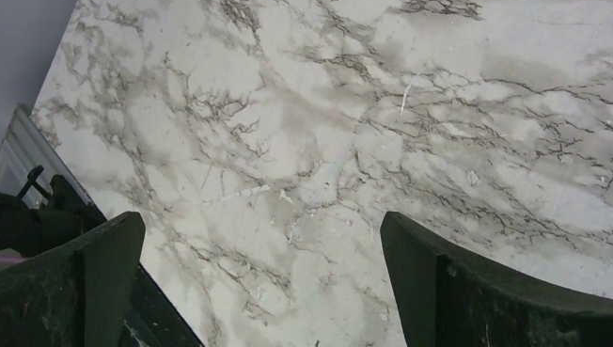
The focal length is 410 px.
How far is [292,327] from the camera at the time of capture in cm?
35.6

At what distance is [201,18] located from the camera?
1.477 ft

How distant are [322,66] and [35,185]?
444 mm

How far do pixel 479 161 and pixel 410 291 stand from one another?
20.1 cm

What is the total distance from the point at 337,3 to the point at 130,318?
1.330 feet

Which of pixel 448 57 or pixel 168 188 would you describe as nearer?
pixel 448 57

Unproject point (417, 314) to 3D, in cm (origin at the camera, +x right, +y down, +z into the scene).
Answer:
(3.1, 3.9, 11.6)

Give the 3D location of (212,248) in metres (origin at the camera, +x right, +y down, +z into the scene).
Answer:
(-0.096, 0.076, 0.409)

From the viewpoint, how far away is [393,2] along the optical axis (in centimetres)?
33.8

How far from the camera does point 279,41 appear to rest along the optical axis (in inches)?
15.44

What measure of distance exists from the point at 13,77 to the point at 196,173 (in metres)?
0.43

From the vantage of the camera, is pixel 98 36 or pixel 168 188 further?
pixel 98 36

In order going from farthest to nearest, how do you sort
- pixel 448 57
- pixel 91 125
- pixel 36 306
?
pixel 91 125 → pixel 448 57 → pixel 36 306

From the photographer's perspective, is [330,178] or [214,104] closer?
[330,178]

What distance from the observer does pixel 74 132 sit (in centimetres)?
55.8

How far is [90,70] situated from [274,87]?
0.33 m

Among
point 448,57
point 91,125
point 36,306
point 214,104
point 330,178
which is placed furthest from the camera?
point 91,125

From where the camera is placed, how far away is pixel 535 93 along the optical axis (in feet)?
0.93

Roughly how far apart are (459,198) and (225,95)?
0.25 metres

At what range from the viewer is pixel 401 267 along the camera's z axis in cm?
12.9

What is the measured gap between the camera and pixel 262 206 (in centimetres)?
38.3

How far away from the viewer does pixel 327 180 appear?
0.35 m

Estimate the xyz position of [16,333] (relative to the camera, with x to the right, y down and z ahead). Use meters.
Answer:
(-0.054, 0.030, 0.072)
